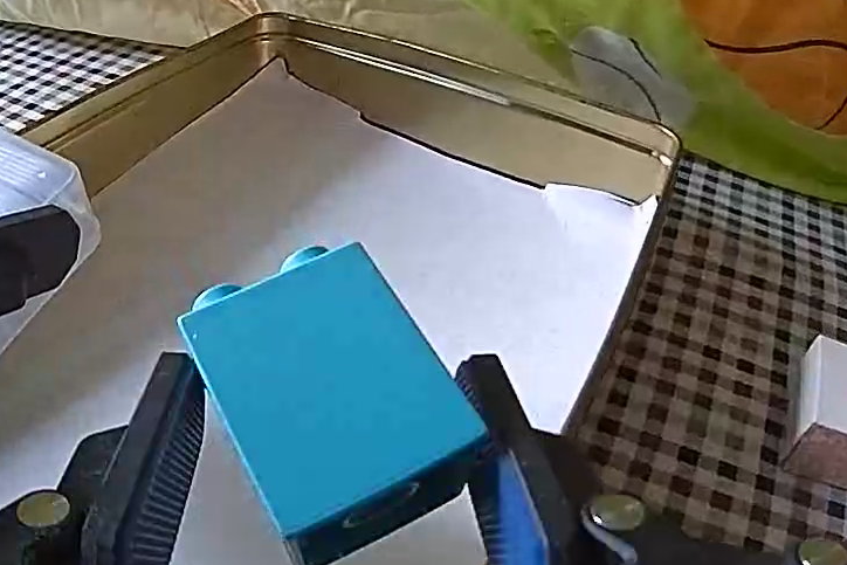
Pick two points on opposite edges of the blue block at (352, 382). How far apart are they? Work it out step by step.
True span: about 3.1 cm
Edges: (234, 444), (428, 344)
Apparent span = sqrt((428 - 234)^2 + (444 - 344)^2) = 218 px
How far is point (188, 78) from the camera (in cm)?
30.6
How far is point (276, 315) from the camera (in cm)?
10.5
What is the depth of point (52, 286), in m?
0.14
